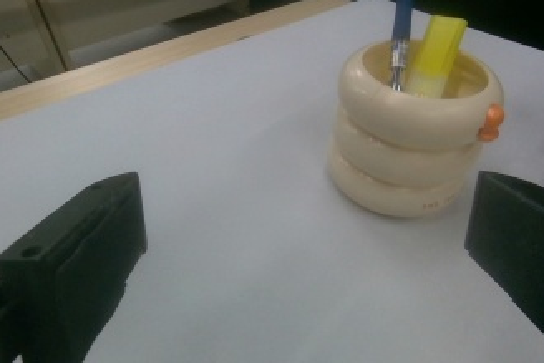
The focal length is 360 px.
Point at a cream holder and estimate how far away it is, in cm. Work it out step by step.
Position in the image: (410, 138)
Endpoints: (335, 121), (485, 142)
Size in pixels = √((485 - 335)² + (142 - 121)²) = 151 px
Physical size ≈ 9.6 cm
Distance from the camera = focal length × physical size / size in pixels = 360 × 9.6 / 151 = 22.9 cm
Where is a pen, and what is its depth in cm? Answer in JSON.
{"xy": [403, 12], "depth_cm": 24.7}
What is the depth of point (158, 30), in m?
2.059
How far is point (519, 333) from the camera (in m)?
0.204
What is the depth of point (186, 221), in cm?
26.0
